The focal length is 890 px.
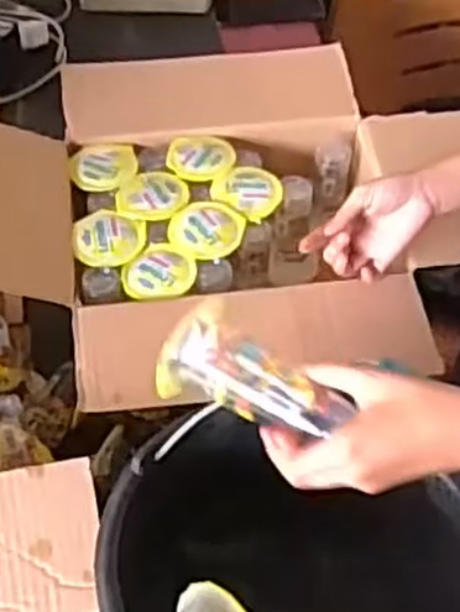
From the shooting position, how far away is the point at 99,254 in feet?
2.943

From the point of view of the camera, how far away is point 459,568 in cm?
67.7

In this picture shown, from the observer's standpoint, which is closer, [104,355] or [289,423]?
[289,423]

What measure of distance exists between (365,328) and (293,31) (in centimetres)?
68.4

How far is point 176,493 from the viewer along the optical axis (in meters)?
0.726

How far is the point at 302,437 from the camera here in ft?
1.881

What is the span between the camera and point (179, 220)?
36.47 inches

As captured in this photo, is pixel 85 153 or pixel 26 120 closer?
pixel 85 153

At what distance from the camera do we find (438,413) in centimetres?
53.8

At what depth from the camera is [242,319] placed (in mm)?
831

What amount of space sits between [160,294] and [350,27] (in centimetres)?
87.1

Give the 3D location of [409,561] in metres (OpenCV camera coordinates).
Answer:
(0.141, 0.201, 0.690)

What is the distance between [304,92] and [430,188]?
1.099 feet

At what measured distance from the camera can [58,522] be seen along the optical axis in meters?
0.668

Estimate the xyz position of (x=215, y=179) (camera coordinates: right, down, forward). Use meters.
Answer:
(-0.016, -0.134, 0.963)

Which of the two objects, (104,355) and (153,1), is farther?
(153,1)

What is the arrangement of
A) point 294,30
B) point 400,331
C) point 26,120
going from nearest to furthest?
point 400,331 < point 26,120 < point 294,30

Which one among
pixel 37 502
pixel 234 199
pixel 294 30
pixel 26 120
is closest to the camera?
pixel 37 502

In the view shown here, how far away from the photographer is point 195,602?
21.49 inches

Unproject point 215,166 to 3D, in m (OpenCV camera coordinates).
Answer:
(-0.016, -0.150, 0.974)

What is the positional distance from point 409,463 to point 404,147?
1.765ft

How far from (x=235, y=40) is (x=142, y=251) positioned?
1.843ft

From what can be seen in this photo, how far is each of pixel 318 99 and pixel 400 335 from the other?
1.330 ft
